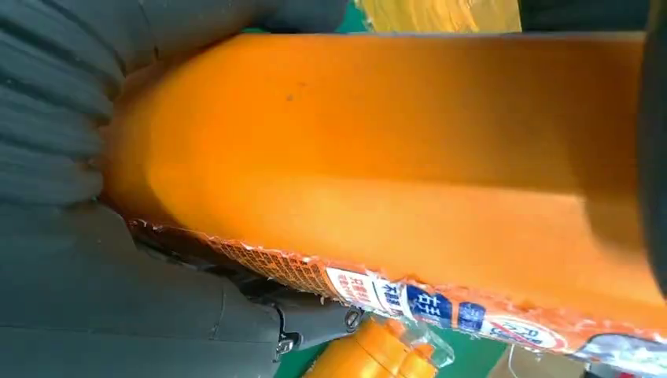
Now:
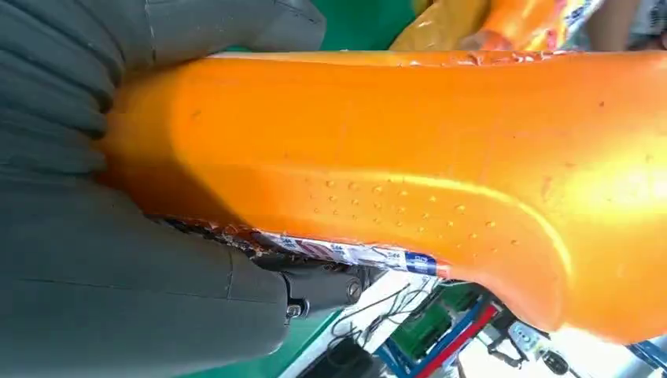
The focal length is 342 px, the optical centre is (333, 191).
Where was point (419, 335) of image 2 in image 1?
out of view
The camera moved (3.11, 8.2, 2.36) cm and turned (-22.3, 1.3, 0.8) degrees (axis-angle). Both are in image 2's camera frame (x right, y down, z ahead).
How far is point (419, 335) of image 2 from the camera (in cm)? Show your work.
Same point in image 1: out of view, so can't triangulate
Estimated depth ≈ 224.1 cm
